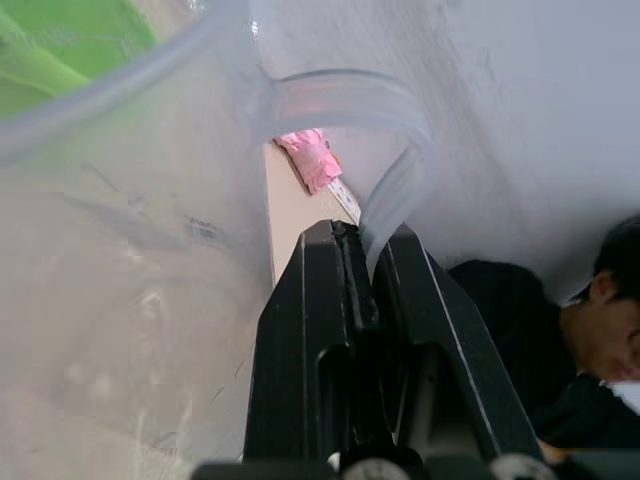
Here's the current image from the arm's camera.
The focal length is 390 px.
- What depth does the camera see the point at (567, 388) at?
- 81.6 centimeters.
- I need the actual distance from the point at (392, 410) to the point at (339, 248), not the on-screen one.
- 2.8 centimeters.
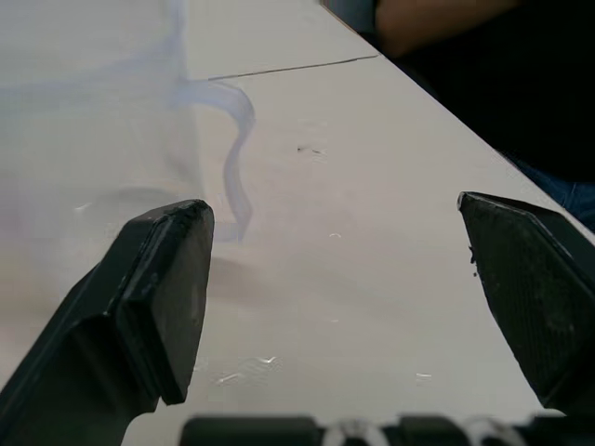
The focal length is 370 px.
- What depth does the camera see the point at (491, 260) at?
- 8.2 centimeters.
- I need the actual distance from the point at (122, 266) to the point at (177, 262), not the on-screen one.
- 0.9 centimeters.
